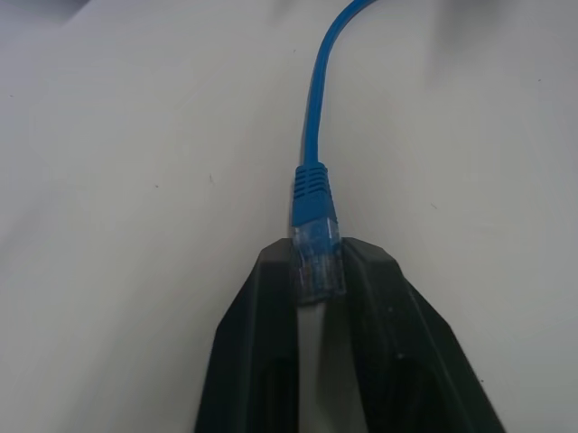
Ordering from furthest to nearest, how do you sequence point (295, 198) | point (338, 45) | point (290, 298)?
point (338, 45), point (295, 198), point (290, 298)

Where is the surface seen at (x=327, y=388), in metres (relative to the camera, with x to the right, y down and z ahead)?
(0.009, 0.040, 0.083)

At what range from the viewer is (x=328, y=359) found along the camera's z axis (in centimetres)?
8.7

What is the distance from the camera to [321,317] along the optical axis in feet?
0.30

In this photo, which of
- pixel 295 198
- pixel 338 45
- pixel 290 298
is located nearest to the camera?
pixel 290 298

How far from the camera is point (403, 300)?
0.07 metres

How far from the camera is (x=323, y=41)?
0.479 feet

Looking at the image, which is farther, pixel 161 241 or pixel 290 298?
pixel 161 241

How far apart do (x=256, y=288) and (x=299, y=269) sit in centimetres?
1.9

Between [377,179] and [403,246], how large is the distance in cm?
2.3

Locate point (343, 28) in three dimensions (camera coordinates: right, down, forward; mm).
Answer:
(23, -80, 150)

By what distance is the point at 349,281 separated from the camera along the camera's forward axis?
79 millimetres

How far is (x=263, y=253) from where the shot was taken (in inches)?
3.27

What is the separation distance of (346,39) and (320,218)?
0.302 feet

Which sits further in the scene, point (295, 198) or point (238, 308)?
point (295, 198)

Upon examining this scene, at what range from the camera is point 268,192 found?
4.49 inches

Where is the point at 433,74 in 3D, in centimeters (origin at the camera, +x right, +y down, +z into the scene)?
(5.6, -5.5, 13.6)

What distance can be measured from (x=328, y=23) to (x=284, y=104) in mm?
51

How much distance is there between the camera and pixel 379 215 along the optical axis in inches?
4.17

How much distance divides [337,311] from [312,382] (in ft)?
0.06

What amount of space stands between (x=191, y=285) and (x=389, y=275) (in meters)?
0.06

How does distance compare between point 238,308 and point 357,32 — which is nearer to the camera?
point 238,308

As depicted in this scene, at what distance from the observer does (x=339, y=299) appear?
93 millimetres
